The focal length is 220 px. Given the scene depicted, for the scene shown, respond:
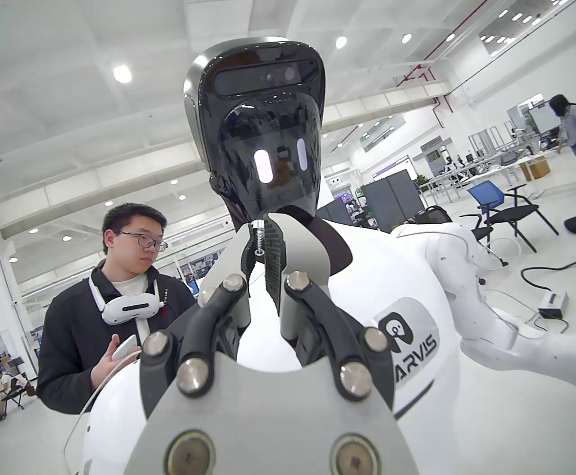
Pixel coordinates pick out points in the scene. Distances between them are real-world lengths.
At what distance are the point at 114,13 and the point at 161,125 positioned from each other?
6.156 feet

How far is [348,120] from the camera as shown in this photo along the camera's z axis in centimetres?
531.1

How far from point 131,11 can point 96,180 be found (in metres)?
2.872

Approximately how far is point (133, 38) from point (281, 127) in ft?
12.521

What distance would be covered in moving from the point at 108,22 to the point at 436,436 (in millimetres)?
4051

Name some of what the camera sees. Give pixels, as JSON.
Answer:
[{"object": "small metal screw", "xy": [259, 240]}]

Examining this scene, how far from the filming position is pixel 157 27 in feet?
8.525

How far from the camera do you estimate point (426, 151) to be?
17.904 ft

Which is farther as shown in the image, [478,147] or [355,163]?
[355,163]

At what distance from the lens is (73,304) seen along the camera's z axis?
64.3 centimetres

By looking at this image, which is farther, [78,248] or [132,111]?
[78,248]

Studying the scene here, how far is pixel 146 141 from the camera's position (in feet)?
13.762

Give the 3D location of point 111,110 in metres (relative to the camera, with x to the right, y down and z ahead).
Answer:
(-2.650, -1.955, 3.389)

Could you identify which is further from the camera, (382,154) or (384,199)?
(382,154)

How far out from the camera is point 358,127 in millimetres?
5865

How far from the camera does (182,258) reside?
5.851m

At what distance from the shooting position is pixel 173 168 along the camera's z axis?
4.320m

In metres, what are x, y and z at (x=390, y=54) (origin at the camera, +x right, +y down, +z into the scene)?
(2.524, -3.877, 4.421)
